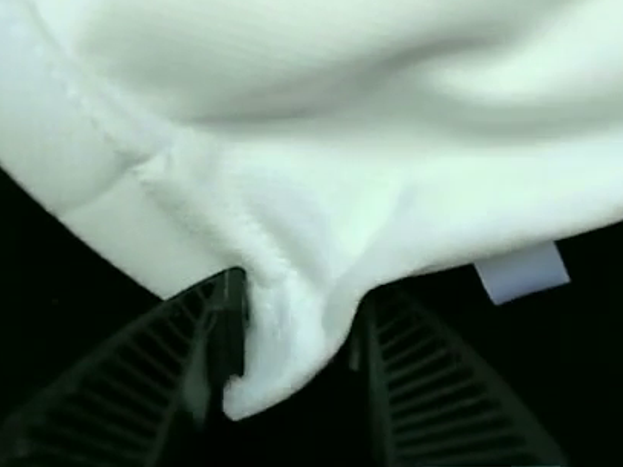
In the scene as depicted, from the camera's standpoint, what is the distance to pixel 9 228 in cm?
13.0

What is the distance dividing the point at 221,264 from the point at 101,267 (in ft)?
0.077

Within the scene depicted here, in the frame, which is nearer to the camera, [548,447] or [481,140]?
[548,447]

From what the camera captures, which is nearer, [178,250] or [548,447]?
[548,447]

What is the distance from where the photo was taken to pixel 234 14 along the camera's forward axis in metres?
0.122

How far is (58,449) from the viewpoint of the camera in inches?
3.76

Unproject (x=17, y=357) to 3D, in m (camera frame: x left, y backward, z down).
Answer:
(0.057, -0.138, 0.024)

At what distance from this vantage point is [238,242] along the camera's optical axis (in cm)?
14.0

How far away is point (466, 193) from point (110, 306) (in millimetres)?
72

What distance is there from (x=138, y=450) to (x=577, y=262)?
0.082 m

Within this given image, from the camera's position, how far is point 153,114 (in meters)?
0.134

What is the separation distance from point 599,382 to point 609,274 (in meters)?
0.021

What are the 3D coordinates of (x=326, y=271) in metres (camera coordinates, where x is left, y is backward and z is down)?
(-0.003, -0.140, 0.008)

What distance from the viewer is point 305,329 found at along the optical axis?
140 millimetres

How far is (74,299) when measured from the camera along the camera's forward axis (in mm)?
134

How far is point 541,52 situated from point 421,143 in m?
0.027

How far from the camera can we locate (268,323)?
0.466ft

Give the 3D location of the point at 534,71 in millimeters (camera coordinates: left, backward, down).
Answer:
(-42, -129, -30)

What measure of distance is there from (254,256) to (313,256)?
0.012 metres

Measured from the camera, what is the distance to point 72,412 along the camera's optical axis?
10.2 cm

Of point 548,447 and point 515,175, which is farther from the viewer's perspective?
point 515,175
